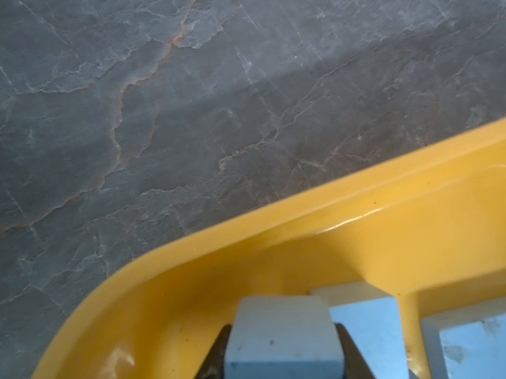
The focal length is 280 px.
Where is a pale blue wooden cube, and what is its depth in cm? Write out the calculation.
Location: (282, 352)
Endpoints: (224, 357), (344, 357)
Size in the image = 344 - 224 = 120 px
Real size: about 3.1 cm
Depth = focal length * real size / size in the image = 280 * 3.1 / 120 = 7.2 cm
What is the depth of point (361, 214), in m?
0.135
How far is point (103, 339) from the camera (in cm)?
7.8
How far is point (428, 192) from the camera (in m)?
0.140
